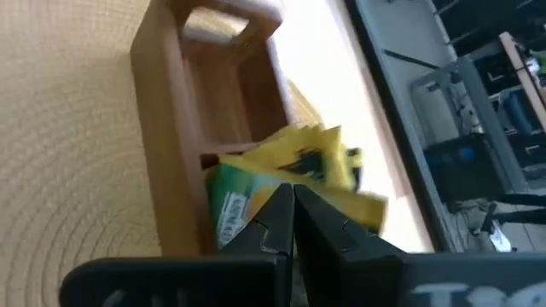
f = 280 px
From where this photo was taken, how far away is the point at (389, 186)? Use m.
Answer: The point at (389, 186) sits about 0.31 meters away.
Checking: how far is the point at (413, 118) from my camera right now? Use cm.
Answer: 253 centimeters or so.
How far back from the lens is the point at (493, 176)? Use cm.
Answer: I'd estimate 205 centimeters.
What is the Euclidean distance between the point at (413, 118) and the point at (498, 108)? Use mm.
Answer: 833 millimeters
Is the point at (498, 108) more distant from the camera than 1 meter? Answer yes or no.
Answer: yes
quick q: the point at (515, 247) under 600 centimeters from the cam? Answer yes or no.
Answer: yes
